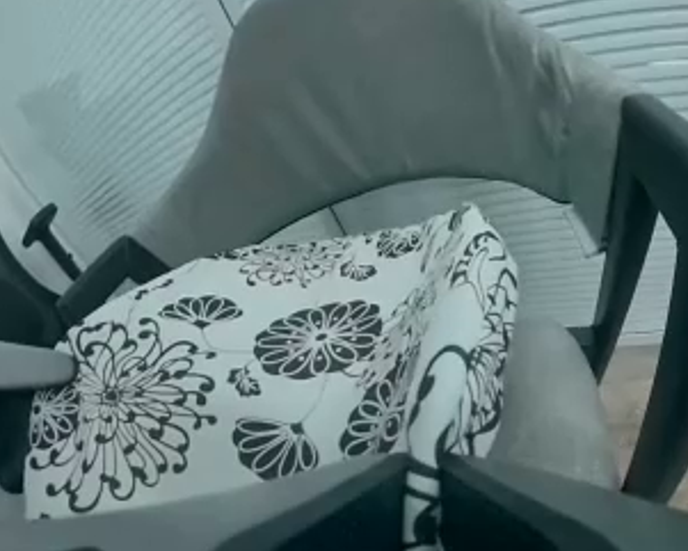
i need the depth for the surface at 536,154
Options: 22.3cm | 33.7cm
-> 22.3cm
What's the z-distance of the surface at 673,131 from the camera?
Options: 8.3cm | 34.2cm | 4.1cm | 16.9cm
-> 8.3cm
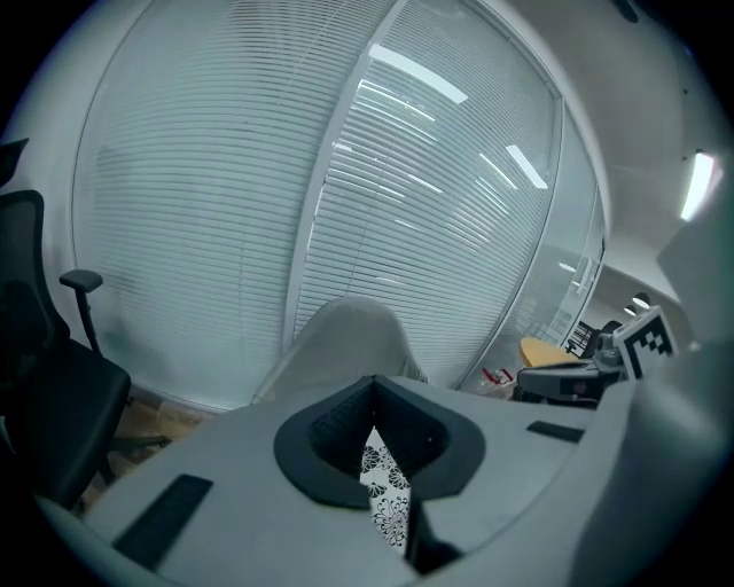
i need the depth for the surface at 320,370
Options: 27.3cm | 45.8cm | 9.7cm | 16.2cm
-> 45.8cm
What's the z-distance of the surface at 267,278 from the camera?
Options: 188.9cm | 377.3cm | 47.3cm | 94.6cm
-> 47.3cm
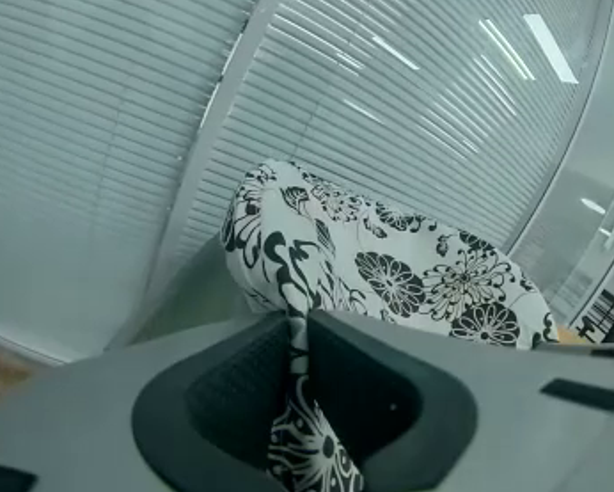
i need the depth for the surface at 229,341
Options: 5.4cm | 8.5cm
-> 8.5cm
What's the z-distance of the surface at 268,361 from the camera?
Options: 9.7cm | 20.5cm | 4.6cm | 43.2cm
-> 9.7cm
